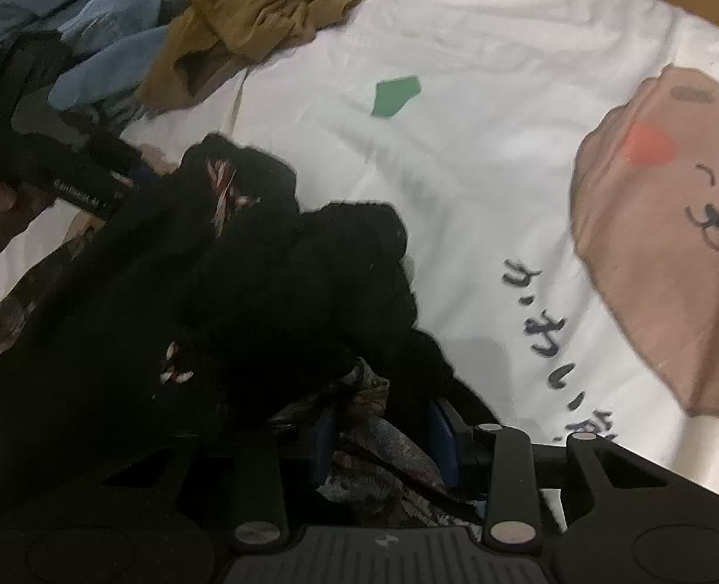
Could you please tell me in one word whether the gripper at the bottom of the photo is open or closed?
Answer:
Open
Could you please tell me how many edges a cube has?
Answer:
12 edges
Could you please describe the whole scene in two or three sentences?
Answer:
A gripper at the bottom of the view is over a crumpled dark garment with some patterned fabric, lying on a white cloth printed with a brown cartoon face and dark lettering. More clothing in blue and mustard brown lies at the upper left, where part of another black device can also be seen. There is also a small green shape on the white cloth.
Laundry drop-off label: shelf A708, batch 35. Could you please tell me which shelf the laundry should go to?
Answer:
Shelf A708
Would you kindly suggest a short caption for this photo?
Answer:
Gripper over crumpled dark clothing
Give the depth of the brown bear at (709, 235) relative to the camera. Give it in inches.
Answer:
6.4
